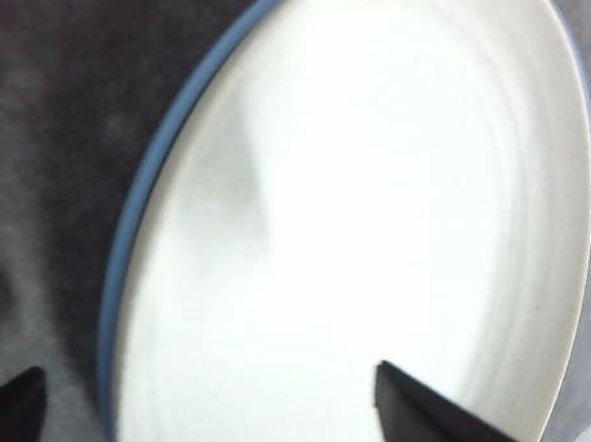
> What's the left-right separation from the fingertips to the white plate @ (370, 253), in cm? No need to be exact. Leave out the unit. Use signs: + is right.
5
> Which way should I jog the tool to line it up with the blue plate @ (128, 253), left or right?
left
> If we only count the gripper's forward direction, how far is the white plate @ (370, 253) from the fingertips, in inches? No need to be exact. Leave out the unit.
3
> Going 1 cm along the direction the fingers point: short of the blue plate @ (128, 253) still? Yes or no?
Yes
